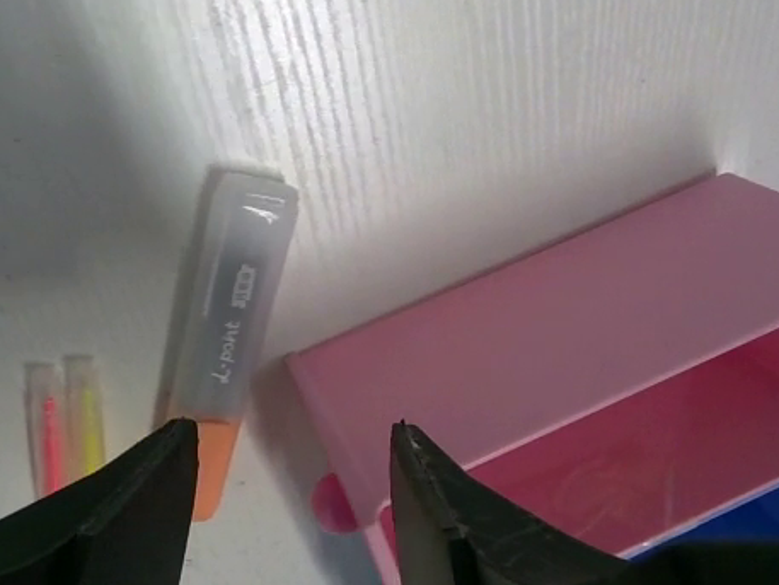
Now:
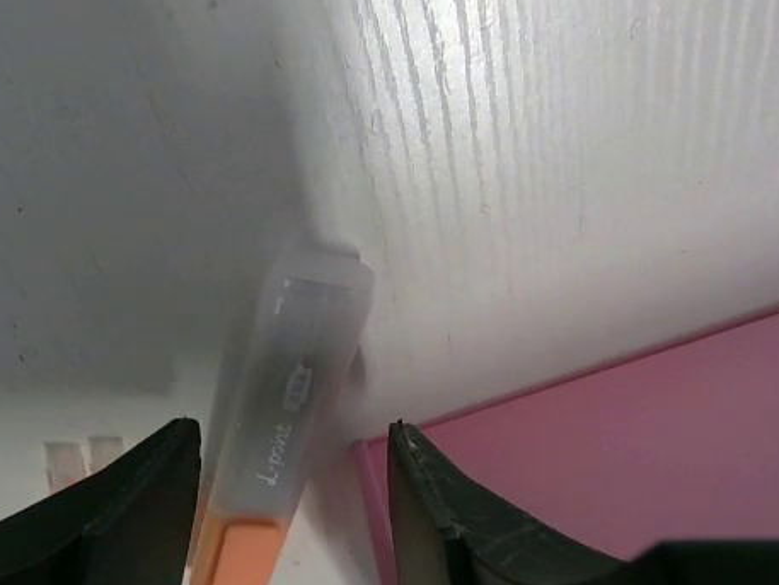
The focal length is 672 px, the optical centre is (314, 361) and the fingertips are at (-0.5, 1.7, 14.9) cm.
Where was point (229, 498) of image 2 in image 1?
[188, 399]
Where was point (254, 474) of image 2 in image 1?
[209, 373]
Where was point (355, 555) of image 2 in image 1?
[292, 470]
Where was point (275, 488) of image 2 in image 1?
[227, 386]
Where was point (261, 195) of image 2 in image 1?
[207, 127]
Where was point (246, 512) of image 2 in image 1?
[202, 414]
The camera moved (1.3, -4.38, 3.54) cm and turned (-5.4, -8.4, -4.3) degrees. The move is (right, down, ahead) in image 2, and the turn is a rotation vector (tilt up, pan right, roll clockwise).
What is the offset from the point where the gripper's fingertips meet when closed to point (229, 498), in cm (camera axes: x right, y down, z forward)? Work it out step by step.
Match in image 1: (188, 399)
Lens distortion: small
With the camera's turn undone = (188, 399) rotated by (5.4, 8.4, 4.3) degrees = (288, 330)
Shift in y = 330 - 498 = -168 px
Pixels from centre = 330 - 361 = -31 px
Depth = (focal length * move down - pixels from centre * move ahead) / shift = (672 * (-4.38) - (-31) * 3.54) / (-168) = (-2943.36 - (-109.74)) / (-168) = -2833.62 / (-168) = 16.9 cm
Right of the camera = (x - centre x) * depth / focal length = (229 - 314) * 16.9 / 672 = -2.1 cm
Down from the camera = (y - centre y) * depth / focal length = (498 - 361) * 16.9 / 672 = 3.4 cm
From the fingertips = (right, down, depth) - fingertips = (-2.1, 3.4, 16.9) - (-0.5, 1.7, 14.9) = (-1.6, 1.7, 2.0) cm
Would closing now pinch that exact spot? no
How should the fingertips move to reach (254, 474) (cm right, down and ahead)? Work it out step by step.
Match in image 1: (209, 373)
Lens distortion: small
With the camera's turn undone = (209, 373) rotated by (5.4, 8.4, 4.3) degrees = (310, 306)
Shift in y = 306 - 474 = -168 px
Pixels from centre = 306 - 361 = -55 px
Depth = (focal length * move down - pixels from centre * move ahead) / shift = (672 * (-4.38) - (-55) * 3.54) / (-168) = (-2943.36 - (-194.7)) / (-168) = -2748.66 / (-168) = 16.4 cm
Right of the camera = (x - centre x) * depth / focal length = (254 - 314) * 16.4 / 672 = -1.5 cm
Down from the camera = (y - centre y) * depth / focal length = (474 - 361) * 16.4 / 672 = 2.8 cm
From the fingertips = (right, down, depth) - fingertips = (-1.5, 2.8, 16.4) - (-0.5, 1.7, 14.9) = (-1.0, 1.1, 1.5) cm
Would closing now pinch that exact spot? maybe
